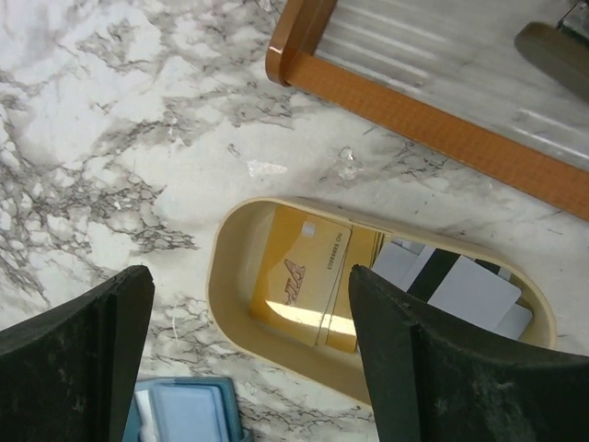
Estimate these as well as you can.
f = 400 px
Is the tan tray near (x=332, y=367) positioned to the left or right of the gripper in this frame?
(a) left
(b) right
b
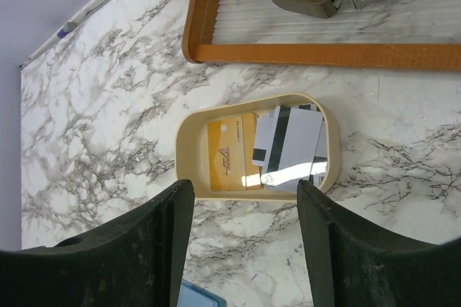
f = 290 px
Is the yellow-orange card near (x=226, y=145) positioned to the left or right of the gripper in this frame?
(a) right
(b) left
b
